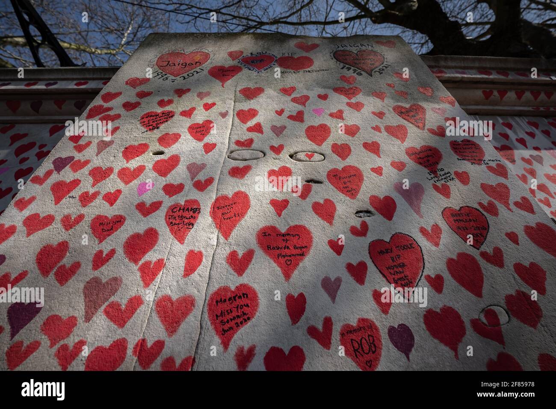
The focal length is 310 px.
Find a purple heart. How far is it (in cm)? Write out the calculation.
Position in the image: (21, 316)
Edge pixels: (10, 339), (34, 303)
Apparent size = sqrt((34 - 10)^2 + (339 - 303)^2) = 43 px
Physical size ≈ 13.1 cm
Distance from the camera = focal length * physical size / apparent size = 310 * 13.1 / 43 = 94.4 cm
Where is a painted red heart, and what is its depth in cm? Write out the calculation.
Position in the image: (232, 310)
Edge pixels: (217, 336), (246, 283)
Apparent size = sqrt((246 - 217)^2 + (336 - 283)^2) = 60 px
Physical size ≈ 18.3 cm
Distance from the camera = focal length * physical size / apparent size = 310 * 18.3 / 60 = 94.5 cm
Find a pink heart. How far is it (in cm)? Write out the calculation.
Position in the image: (411, 195)
Edge pixels: (400, 182), (422, 218)
Apparent size = sqrt((422 - 400)^2 + (218 - 182)^2) = 42 px
Physical size ≈ 15.9 cm
Distance from the camera = focal length * physical size / apparent size = 310 * 15.9 / 42 = 117.4 cm
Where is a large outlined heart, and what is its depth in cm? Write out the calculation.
Position in the image: (398, 260)
Edge pixels: (376, 239), (418, 280)
Apparent size = sqrt((418 - 376)^2 + (280 - 239)^2) = 59 px
Physical size ≈ 19.8 cm
Distance from the camera = focal length * physical size / apparent size = 310 * 19.8 / 59 = 104.0 cm
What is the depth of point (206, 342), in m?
0.89
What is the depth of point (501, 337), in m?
0.91
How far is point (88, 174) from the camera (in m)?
1.20
